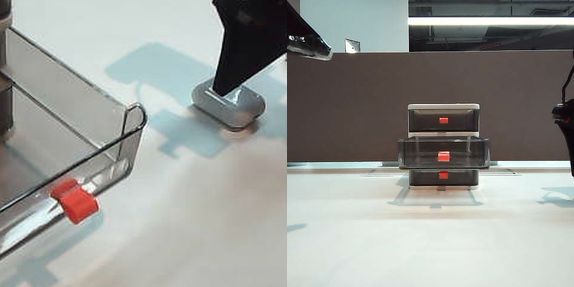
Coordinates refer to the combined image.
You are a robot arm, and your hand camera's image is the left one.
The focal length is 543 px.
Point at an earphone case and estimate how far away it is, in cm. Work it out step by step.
Location: (226, 106)
Edges: (201, 83), (256, 119)
Apparent size = sqrt((256 - 201)**2 + (119 - 83)**2) = 66 px
Real size ~ 5.5 cm
Distance from the camera = focal length * real size / apparent size = 543 * 5.5 / 66 = 45.2 cm
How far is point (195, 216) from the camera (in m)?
0.381
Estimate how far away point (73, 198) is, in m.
0.283
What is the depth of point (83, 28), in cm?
56.9
